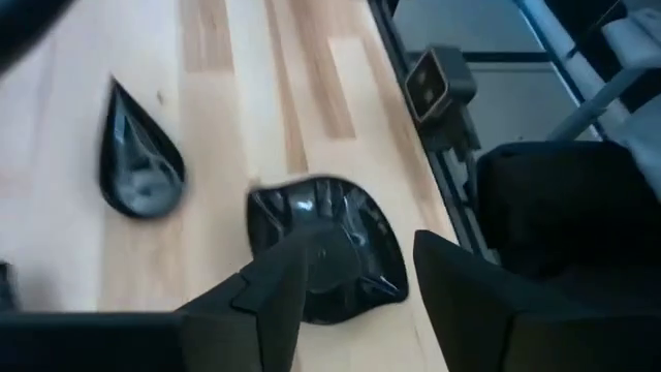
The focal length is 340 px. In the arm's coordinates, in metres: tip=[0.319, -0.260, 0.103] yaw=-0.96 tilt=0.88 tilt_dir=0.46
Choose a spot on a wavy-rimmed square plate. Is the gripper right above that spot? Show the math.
Wavy-rimmed square plate: pixel (325, 248)
Where the gripper would land: (324, 301)
Error right in the picture ≈ 0.001 m
Error up in the picture ≈ 0.031 m
Picture right, in the arm's axes = (cos(yaw), sin(yaw)) = (cos(-0.96), sin(-0.96)) = (0.574, -0.819)
Picture up, in the arm's axes = (-sin(yaw), cos(yaw)) = (0.819, 0.574)
Move = error right × picture right + error up × picture up = 0.001 × (0.574, -0.819) + 0.031 × (0.819, 0.574) = (0.026, 0.017) m
Target = tip + move = (0.319, -0.260) + (0.026, 0.017) = (0.345, -0.243) m
Length of the move = √(0.026² + 0.017²) = 0.031 m
Lined up (within 0.02 m)? 0.031 ≥ 0.02, so no
